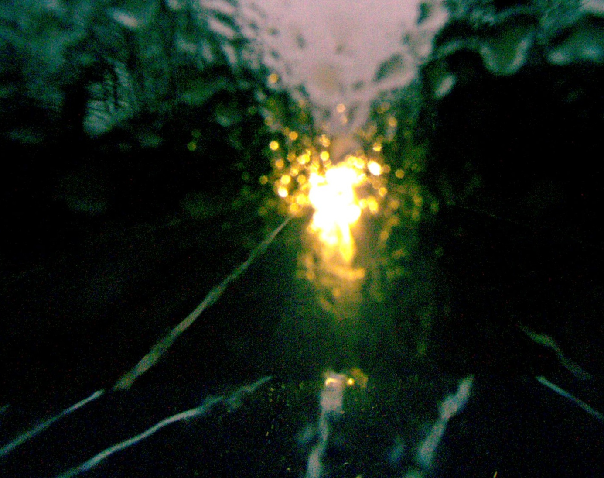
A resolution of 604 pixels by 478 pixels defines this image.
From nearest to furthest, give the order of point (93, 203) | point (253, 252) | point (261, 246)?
point (253, 252), point (261, 246), point (93, 203)

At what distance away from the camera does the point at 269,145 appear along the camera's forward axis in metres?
49.8

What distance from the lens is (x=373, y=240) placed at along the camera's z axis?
8990 millimetres

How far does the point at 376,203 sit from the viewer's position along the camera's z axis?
58.6 feet

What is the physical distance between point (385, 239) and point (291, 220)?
16.4 ft

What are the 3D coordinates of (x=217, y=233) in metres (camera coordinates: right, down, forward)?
(-2.35, -0.18, 11.47)

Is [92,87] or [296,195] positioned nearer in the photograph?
[92,87]

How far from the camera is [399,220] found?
1223cm

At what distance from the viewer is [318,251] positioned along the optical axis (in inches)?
329

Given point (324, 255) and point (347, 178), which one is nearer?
point (324, 255)

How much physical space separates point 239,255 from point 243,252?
367 mm

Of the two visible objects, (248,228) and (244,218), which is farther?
(244,218)

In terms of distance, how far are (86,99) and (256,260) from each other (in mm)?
11046

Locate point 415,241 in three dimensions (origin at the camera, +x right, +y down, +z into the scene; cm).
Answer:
(256, 8, 888)

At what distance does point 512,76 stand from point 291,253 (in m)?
32.0

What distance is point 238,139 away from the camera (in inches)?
1487

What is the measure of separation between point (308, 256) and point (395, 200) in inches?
480

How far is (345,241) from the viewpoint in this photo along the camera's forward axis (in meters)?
9.28

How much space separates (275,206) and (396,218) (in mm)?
7724

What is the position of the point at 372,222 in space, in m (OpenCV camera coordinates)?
(2.09, -0.46, 11.75)

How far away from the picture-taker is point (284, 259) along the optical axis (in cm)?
786

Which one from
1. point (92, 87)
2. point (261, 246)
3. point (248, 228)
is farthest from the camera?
point (92, 87)

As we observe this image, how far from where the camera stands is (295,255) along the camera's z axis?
26.6 feet
